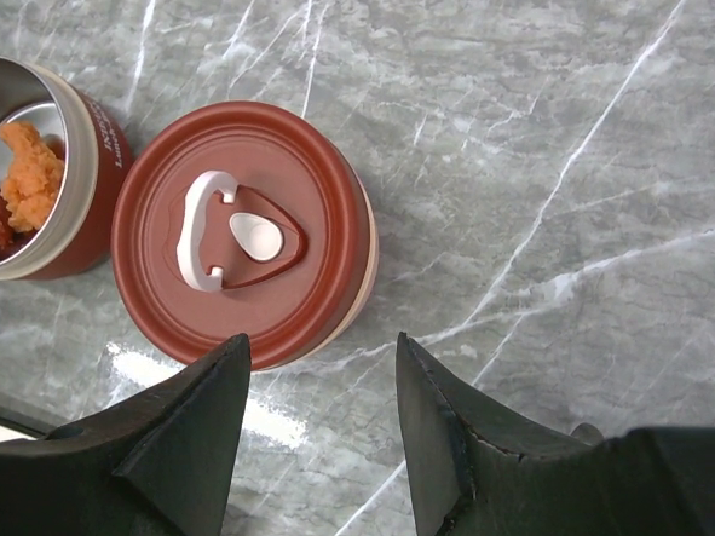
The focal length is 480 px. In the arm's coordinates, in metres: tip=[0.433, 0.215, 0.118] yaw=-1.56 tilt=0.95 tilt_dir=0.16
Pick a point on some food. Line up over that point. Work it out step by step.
Food: at (30, 186)
Spot straight below the gripper: (369, 335)
Gap right in the image: about -0.167 m
Gap up in the image: about 0.075 m
Image right, in the arm's axes = (cos(yaw), sin(yaw)) = (cos(-1.56), sin(-1.56)) = (0.011, -1.000)
Image up, in the arm's axes = (-sin(yaw), cos(yaw)) = (1.000, 0.011)
Move = gap right * image right + gap up * image up = -0.167 * (0.011, -1.000) + 0.075 * (1.000, 0.011) = (0.073, 0.168) m
Goal = tip + move = (0.433, 0.215) + (0.073, 0.168) = (0.506, 0.383) m
Length of the move = sqrt(0.073^2 + 0.168^2) = 0.183 m
Lined up already (within 0.02 m)? 0.183 >= 0.02, so no
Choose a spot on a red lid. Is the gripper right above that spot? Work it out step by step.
Red lid: at (286, 299)
Spot straight below the gripper: (369, 335)
Gap right in the image: about -0.025 m
Gap up in the image: about 0.016 m
Image right, in the arm's axes = (cos(yaw), sin(yaw)) = (cos(-1.56), sin(-1.56)) = (0.011, -1.000)
Image up, in the arm's axes = (-sin(yaw), cos(yaw)) = (1.000, 0.011)
Move = gap right * image right + gap up * image up = -0.025 * (0.011, -1.000) + 0.016 * (1.000, 0.011) = (0.016, 0.025) m
Goal = tip + move = (0.433, 0.215) + (0.016, 0.025) = (0.449, 0.240) m
Length of the move = sqrt(0.016^2 + 0.025^2) = 0.030 m
Lined up (within 0.02 m)? 0.030 >= 0.02, so no
